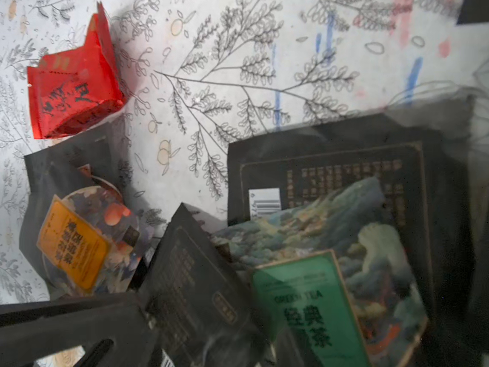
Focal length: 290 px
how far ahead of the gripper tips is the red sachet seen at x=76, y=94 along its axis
5 in or so.
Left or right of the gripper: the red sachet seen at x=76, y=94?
That's left.
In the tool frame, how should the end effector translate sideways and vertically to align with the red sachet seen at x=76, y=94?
Go 4 in to the left and 2 in up.
